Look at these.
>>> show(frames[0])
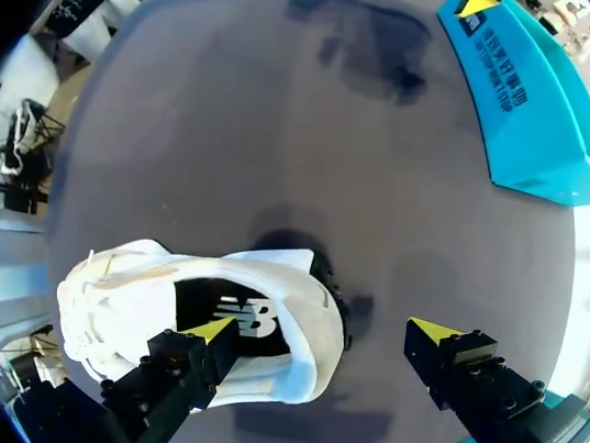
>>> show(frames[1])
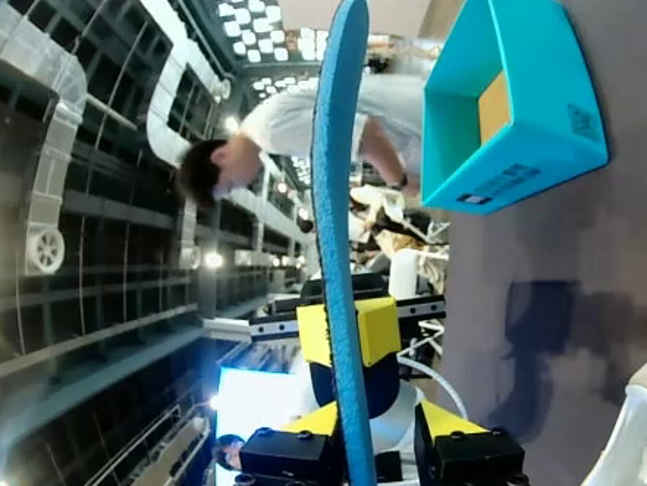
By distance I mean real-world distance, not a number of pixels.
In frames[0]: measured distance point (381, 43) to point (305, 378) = 13.9 inches.
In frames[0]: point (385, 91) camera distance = 8.5 inches.
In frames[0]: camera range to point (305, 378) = 3.0 inches.
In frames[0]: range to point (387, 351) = 7.3 inches.
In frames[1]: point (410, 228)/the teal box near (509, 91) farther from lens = Point (410, 228).
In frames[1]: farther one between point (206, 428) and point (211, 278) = Point (211, 278).
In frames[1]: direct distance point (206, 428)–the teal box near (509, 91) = 282.1 inches.
